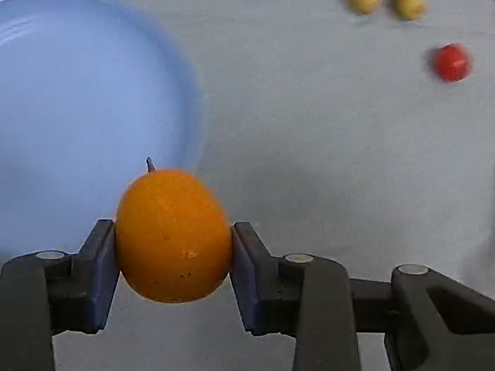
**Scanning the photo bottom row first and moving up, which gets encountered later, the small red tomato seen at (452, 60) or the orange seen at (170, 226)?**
The small red tomato.

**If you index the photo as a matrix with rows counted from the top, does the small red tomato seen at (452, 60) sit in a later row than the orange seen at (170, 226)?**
No.

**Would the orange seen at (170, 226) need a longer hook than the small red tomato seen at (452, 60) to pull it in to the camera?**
No.

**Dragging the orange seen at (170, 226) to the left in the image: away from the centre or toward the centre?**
Away from the centre.

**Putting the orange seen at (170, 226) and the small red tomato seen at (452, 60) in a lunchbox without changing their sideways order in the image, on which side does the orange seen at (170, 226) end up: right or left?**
Left.

